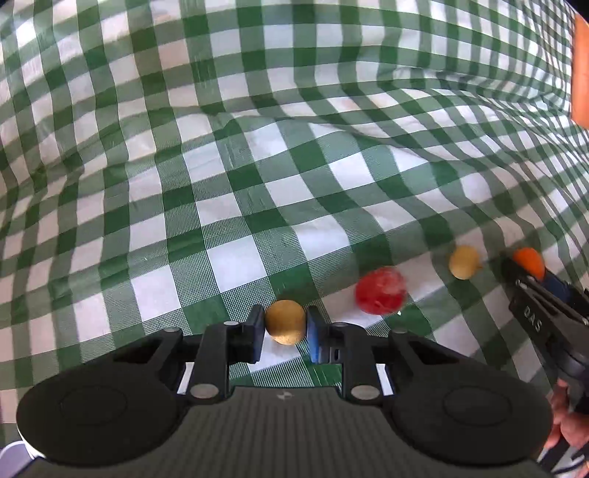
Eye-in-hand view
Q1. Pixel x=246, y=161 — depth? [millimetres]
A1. 238 millimetres

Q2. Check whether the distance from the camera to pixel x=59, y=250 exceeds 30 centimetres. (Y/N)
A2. N

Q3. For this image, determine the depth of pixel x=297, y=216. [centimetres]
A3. 20.5 centimetres

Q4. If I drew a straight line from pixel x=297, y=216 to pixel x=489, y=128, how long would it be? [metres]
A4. 0.338 metres

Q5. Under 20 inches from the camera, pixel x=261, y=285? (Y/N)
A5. Y

